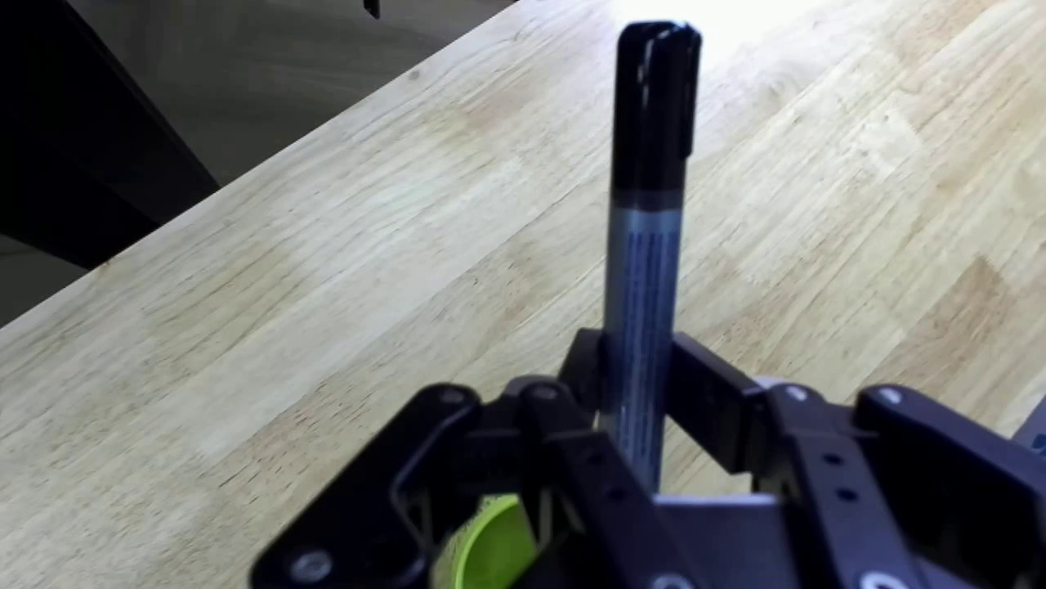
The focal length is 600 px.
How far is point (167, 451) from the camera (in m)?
0.354
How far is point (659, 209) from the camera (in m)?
0.142
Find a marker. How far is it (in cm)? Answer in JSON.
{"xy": [650, 246], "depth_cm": 14.4}
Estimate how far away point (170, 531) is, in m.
0.348
